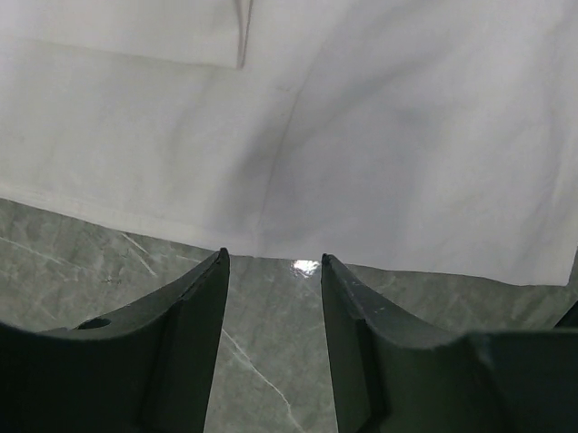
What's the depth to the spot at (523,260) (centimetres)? 22.5 cm
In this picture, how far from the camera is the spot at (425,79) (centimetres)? 19.3 cm
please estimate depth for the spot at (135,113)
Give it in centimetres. 19.5 cm
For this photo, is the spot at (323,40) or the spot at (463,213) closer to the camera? the spot at (323,40)
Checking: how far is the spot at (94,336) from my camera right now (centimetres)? 5.7 cm
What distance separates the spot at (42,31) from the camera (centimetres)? 18.3 cm
